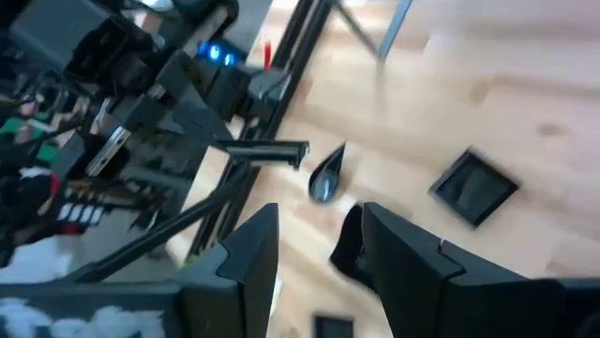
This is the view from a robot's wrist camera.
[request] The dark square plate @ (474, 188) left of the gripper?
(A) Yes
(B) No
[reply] (B)
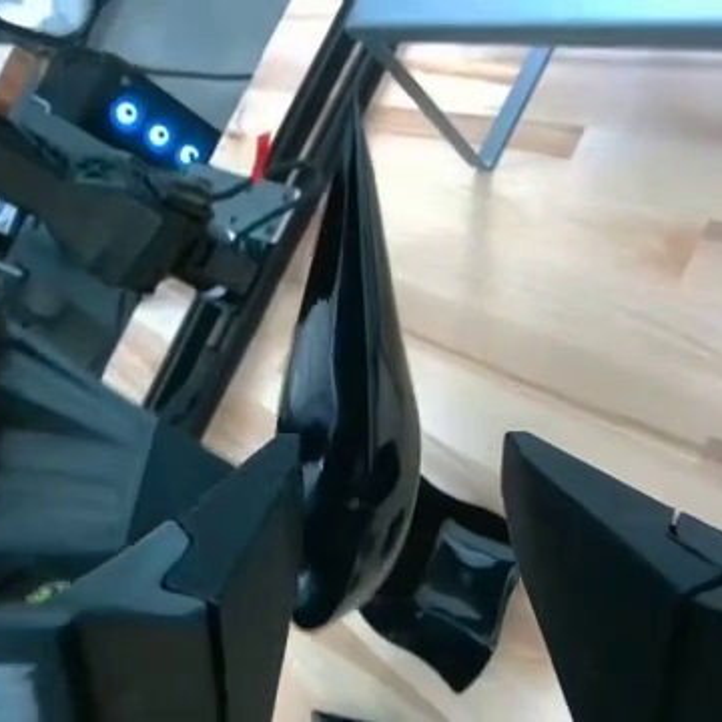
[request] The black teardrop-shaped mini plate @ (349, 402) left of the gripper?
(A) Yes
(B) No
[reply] (A)
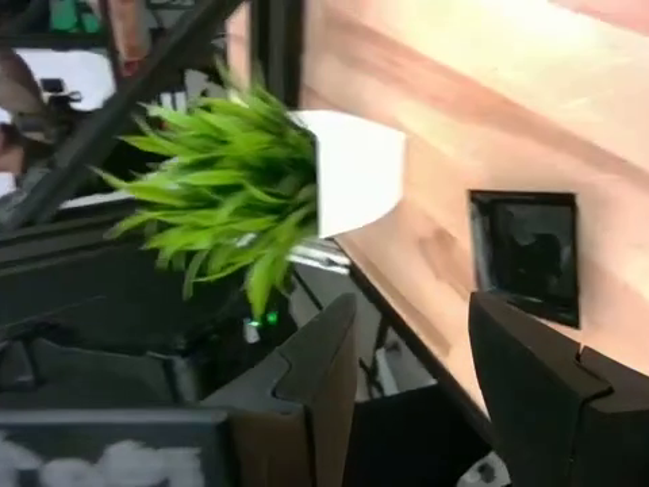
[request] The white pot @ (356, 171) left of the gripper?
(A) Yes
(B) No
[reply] (A)
